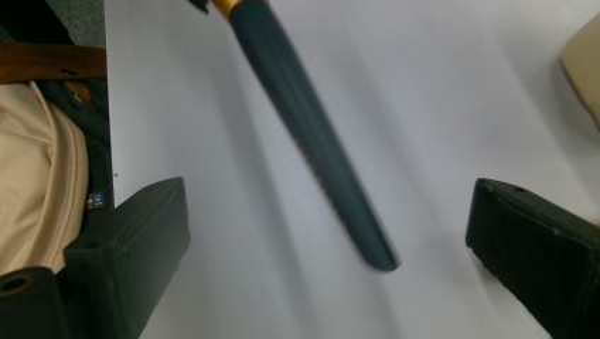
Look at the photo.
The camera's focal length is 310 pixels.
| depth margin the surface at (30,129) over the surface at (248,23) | 6.0 inches |
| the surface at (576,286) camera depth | 2.4 inches |
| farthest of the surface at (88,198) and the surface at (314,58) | The surface at (88,198) |
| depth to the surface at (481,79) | 8.0 inches |
